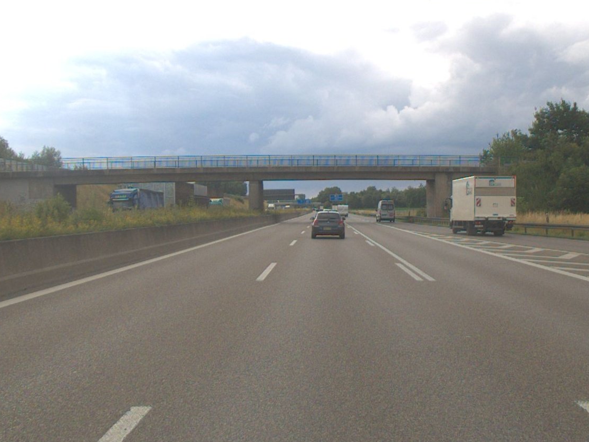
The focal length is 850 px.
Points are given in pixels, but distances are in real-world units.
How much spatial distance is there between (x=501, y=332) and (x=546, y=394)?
3.74 metres

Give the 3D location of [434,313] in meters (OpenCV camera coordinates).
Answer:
(2.07, 1.31, 12.55)

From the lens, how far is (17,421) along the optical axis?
6350 millimetres

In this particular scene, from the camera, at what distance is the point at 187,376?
7996mm

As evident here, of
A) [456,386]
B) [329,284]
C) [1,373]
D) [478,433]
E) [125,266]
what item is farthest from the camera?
[125,266]

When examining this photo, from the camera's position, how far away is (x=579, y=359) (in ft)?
28.4

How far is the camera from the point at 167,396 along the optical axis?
23.1 feet

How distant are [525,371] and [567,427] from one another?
212 centimetres

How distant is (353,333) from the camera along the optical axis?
10.5 metres

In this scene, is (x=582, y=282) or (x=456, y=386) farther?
(x=582, y=282)

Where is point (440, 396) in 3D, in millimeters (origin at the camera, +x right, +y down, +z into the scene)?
(1201, 1378, 6983)

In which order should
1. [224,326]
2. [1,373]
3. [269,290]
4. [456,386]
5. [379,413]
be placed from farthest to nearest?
[269,290] → [224,326] → [1,373] → [456,386] → [379,413]

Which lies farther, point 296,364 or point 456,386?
point 296,364

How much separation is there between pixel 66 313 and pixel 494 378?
293 inches

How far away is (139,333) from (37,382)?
2938 millimetres

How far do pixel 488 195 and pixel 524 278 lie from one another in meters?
31.1

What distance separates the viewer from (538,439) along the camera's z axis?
18.9 feet

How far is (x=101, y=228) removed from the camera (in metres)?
24.4

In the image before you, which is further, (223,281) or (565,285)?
(223,281)

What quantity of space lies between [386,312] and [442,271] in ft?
28.0

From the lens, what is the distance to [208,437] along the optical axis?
19.3 feet

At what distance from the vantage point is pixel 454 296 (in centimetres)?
1512

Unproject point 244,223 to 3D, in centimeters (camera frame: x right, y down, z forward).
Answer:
(-355, 21, 6145)
